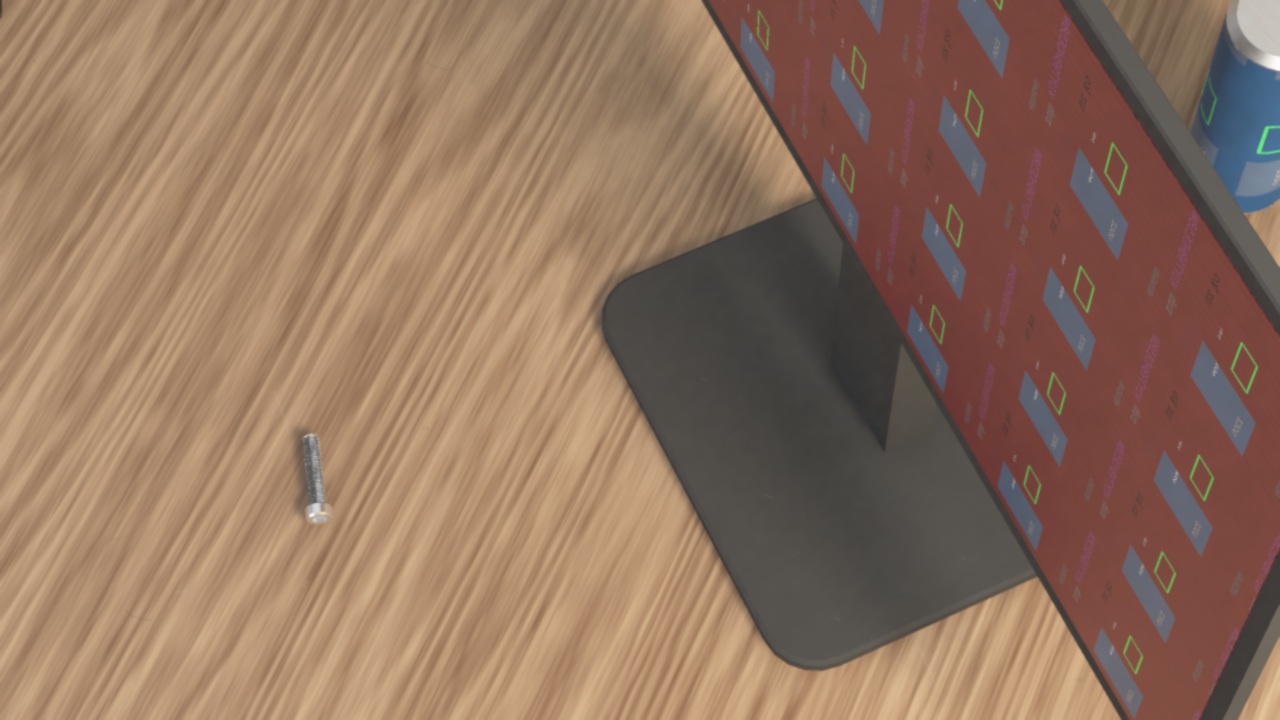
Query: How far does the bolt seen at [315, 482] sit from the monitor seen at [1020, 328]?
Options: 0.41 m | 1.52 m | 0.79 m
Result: 0.41 m
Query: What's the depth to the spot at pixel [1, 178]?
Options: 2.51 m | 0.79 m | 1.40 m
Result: 1.40 m
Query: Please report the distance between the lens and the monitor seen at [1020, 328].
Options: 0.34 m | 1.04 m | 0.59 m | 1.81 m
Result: 1.04 m
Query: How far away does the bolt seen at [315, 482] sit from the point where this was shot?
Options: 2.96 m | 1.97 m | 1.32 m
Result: 1.32 m
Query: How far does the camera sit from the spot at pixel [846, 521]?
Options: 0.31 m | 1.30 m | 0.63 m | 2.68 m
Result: 1.30 m
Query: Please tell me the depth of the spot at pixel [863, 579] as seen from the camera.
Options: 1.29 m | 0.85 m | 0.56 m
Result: 1.29 m
